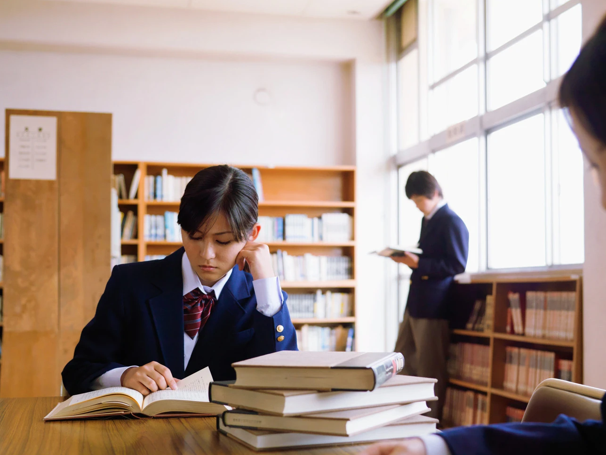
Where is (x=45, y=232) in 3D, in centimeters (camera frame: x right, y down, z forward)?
(-156, 3, 444)

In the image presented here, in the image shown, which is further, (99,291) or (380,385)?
(99,291)

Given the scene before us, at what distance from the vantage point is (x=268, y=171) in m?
6.95

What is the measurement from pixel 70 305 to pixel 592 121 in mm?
4198

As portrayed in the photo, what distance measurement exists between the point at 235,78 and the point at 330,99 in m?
0.99

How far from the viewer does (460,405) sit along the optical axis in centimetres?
510

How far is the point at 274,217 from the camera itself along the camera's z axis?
6.80 metres

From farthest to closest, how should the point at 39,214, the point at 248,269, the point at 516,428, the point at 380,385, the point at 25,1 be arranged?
the point at 25,1
the point at 39,214
the point at 248,269
the point at 380,385
the point at 516,428

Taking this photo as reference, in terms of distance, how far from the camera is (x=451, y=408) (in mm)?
5260

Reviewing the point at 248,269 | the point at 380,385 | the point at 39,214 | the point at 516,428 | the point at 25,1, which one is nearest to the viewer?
the point at 516,428

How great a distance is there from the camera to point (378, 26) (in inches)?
278

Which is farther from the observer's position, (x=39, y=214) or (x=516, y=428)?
(x=39, y=214)

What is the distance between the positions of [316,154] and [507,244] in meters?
2.70

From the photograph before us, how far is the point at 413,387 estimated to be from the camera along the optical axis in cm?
104

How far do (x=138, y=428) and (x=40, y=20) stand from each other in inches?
243

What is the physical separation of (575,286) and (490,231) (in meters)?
1.31

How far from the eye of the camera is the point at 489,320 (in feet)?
15.5

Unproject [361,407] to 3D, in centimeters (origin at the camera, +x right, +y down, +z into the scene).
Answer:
(8, 25, 98)

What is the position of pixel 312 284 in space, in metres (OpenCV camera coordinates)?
(0.09, 0.53, 6.63)

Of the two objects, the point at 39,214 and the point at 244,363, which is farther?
the point at 39,214

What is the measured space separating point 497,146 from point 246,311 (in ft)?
12.5

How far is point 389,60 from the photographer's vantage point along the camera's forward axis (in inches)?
278

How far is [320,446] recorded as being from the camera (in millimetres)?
1006
